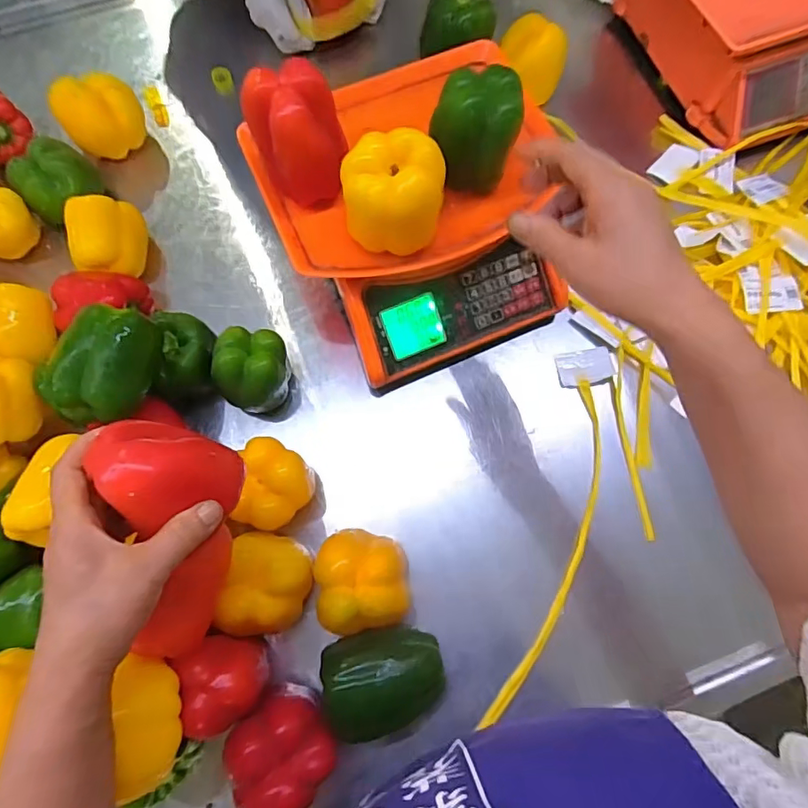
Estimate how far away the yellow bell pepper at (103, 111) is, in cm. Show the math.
Edges: (50, 111), (144, 111)
Physical span ≈ 11.5 cm
Span in the image = 144 − 50 = 94 px
Focal length ≈ 510 px
Depth = focal length × physical span ÷ span in the image = 510 × 11.5 ÷ 94 = 62.4 cm
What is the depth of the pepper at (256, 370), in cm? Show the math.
Edges: (258, 329), (258, 414)
Physical span ≈ 8.5 cm
Span in the image = 414 − 329 = 85 px
Depth = focal length × physical span ÷ span in the image = 510 × 8.5 ÷ 85 = 51.0 cm
